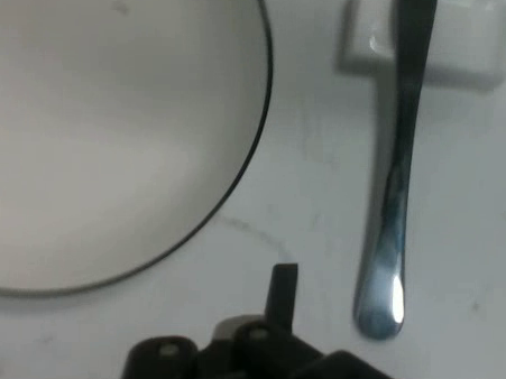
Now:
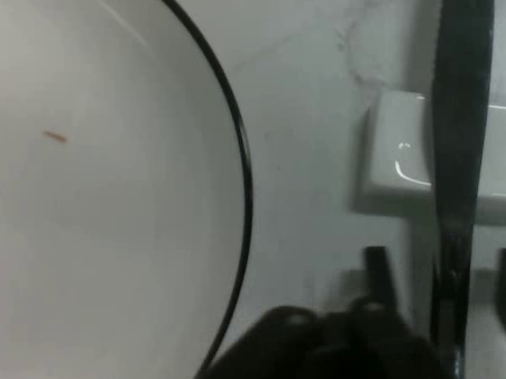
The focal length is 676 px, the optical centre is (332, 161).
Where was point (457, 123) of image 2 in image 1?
[415, 11]
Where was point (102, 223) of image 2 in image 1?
[155, 74]
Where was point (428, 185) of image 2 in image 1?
[392, 55]
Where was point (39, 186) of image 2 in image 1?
[106, 44]
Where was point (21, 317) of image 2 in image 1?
[100, 139]
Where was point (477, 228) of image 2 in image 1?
[424, 87]
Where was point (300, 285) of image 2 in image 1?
[298, 123]
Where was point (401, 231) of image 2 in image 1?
[371, 88]
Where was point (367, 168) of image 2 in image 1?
[349, 40]
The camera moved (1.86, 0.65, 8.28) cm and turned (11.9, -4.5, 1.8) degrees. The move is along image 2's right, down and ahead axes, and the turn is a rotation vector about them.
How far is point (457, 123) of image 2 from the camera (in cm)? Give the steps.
Same point in image 1: (415, 11)
Lens distortion: small
Without the rotation = (415, 11) rotated by (-11.9, 4.5, -1.8) degrees = (464, 150)
Parallax in y = 150 − 123 = 27 px
Pixels from centre = 150 − 161 = -11 px
Depth = (focal length × move down − pixels from centre × move ahead) / parallax = (676 × 0.65 − (-11) × 8.28) / 27 = (439.4 − (-91.08)) / 27 = 530.48 / 27 = 19.6 cm
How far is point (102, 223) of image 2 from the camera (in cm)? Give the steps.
Same point in image 1: (155, 74)
Lens distortion: small
Without the rotation = (155, 74) rotated by (-11.9, 4.5, -1.8) degrees = (211, 220)
Parallax in x = 211 − 102 = 109 px
Pixels from centre = 211 − 332 = -121 px
Depth = (focal length × move right − pixels from centre × move ahead) / parallax = (676 × 1.86 − (-121) × 8.28) / 109 = (1257.36 − (-1001.88)) / 109 = 2259.24 / 109 = 20.7 cm
